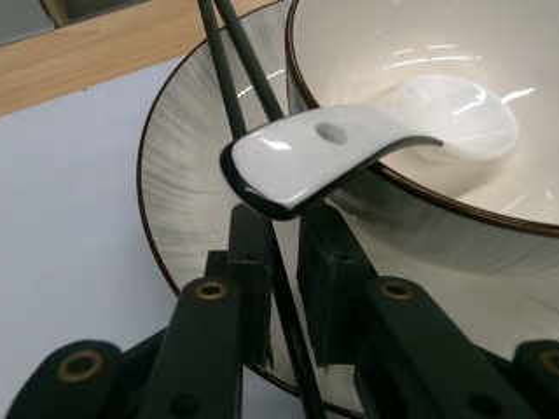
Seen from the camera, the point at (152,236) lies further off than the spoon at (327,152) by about two inches.
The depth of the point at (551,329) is five inches.
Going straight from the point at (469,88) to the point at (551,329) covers three inches.
